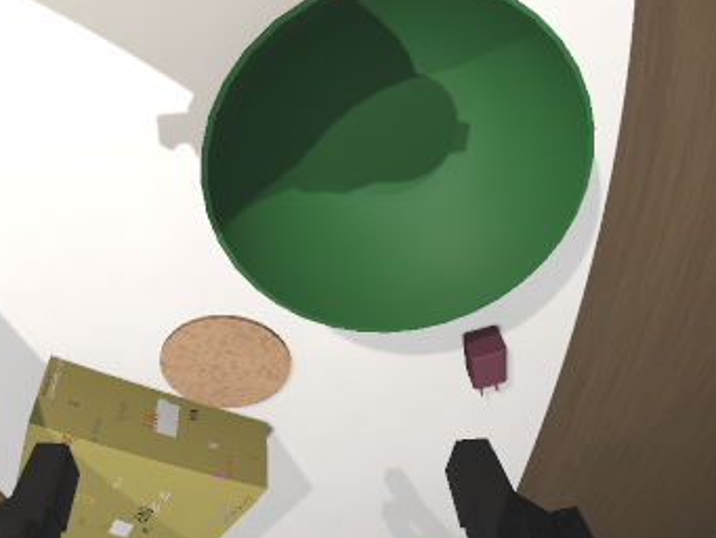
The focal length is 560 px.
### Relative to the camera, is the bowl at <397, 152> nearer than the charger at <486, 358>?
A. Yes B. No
A. Yes

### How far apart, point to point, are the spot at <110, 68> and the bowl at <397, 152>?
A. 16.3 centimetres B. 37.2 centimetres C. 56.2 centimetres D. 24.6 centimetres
A. 16.3 centimetres

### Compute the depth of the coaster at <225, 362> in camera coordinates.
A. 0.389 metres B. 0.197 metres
A. 0.389 metres

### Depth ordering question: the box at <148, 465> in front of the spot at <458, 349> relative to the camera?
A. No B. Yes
B. Yes

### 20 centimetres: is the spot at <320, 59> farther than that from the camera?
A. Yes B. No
A. Yes

